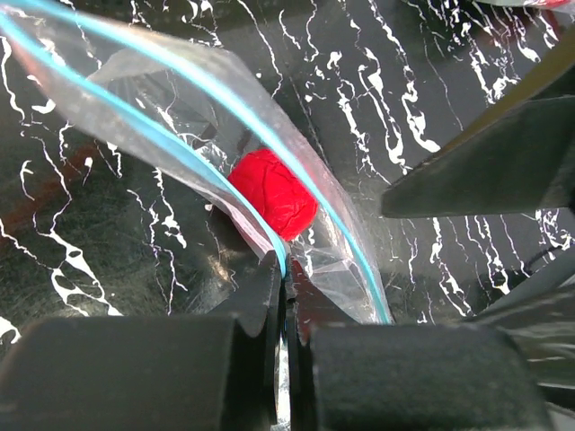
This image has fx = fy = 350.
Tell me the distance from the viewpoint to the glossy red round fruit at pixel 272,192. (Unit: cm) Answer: It's about 23 centimetres away.
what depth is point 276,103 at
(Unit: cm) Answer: Maybe 31 centimetres.
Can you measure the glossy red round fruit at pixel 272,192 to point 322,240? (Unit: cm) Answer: Approximately 9 centimetres.
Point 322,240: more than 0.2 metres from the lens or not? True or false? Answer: true
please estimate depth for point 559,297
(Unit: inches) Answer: That's 3 inches.
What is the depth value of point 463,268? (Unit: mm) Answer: Estimated at 348 millimetres.
